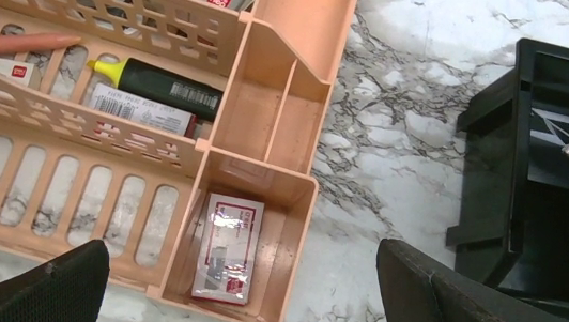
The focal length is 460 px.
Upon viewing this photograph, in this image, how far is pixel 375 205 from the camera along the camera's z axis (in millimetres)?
345

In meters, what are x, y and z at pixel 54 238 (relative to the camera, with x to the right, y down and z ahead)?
(-0.154, 0.051, 0.300)

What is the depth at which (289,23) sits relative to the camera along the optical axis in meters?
0.343

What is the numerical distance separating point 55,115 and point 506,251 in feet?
0.896

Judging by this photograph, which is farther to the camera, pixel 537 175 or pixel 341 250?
pixel 537 175

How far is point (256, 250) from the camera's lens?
31.6 cm

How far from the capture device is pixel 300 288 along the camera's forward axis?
32.1 centimetres

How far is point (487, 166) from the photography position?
0.319 metres

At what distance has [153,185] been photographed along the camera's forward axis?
1.047 ft

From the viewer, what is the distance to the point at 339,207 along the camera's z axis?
34.1cm

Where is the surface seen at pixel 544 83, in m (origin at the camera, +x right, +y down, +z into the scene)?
(0.187, -0.055, 0.343)

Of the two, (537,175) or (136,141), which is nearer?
(136,141)

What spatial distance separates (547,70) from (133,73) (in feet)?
0.925

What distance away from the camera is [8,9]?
1.101 feet

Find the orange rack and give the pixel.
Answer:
[277, 111]

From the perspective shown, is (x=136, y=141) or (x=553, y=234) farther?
(x=553, y=234)

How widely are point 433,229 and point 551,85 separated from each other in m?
0.132

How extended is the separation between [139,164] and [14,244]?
9.6 centimetres
